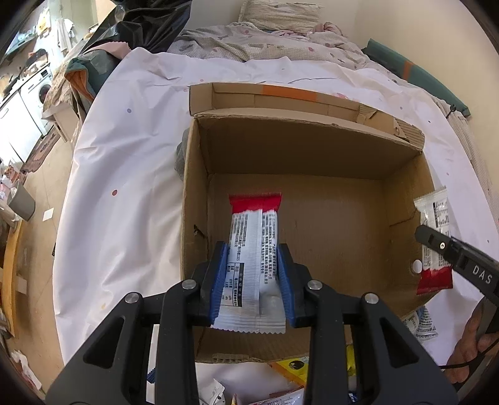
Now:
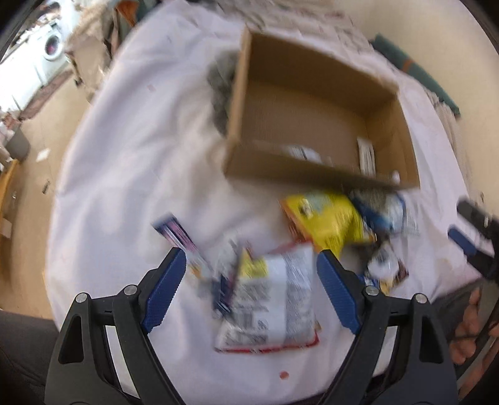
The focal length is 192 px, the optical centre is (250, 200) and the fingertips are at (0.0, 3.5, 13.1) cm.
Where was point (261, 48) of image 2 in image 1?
[222, 134]
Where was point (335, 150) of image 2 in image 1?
[344, 245]
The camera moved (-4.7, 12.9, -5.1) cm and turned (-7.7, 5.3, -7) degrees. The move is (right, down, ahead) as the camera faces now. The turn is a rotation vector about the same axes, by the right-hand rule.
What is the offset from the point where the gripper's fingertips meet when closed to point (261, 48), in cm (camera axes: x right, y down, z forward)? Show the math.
In image 1: (222, 134)
Lens distortion: too large to triangulate
Estimated depth: about 20.8 cm
Right of the camera: about 1.6 cm
Down from the camera: about -21.4 cm
Offset = (right, down, depth) - fingertips = (1.6, -21.4, 20.8) - (0.0, 3.5, 13.1) = (1.6, -24.9, 7.7) cm
Between the fingers? no
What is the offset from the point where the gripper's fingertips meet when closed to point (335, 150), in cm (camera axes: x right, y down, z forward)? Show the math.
In image 1: (344, 245)
Lens distortion: too large to triangulate
Estimated depth: about 28.7 cm
Right of the camera: about 14.0 cm
Down from the camera: about -8.1 cm
Offset = (right, down, depth) - fingertips = (14.0, -8.1, 28.7) - (0.0, 3.5, 13.1) = (14.0, -11.6, 15.6) cm
Between the fingers? no
